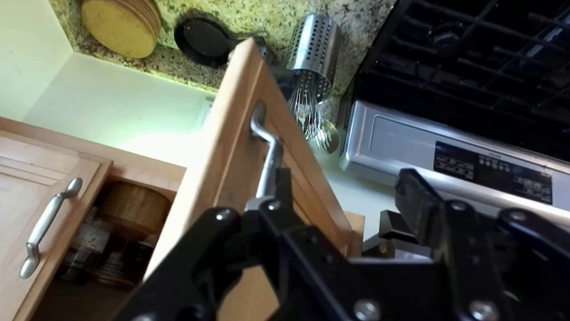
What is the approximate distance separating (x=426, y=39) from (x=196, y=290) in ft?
2.73

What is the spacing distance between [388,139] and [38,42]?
0.88 meters

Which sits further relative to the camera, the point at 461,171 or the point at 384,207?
the point at 384,207

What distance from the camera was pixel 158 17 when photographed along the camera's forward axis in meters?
0.87

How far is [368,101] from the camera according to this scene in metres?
0.85

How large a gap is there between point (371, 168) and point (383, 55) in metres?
0.29

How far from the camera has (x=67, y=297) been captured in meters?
0.59

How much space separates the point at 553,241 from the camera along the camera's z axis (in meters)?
0.10

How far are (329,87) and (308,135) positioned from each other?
4.97 inches

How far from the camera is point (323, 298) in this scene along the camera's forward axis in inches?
2.95

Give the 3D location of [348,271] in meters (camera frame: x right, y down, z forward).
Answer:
(0.015, 0.027, 0.081)

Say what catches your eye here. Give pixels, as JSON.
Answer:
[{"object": "bar handle", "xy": [269, 168]}]

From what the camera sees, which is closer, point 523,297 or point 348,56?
point 523,297

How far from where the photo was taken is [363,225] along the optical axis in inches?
20.25

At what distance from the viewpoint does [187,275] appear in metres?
0.09

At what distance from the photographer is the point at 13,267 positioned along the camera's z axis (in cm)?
38.1

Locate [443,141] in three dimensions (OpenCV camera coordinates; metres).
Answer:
(0.401, -0.052, 0.839)

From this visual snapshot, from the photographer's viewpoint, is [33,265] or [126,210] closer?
[33,265]
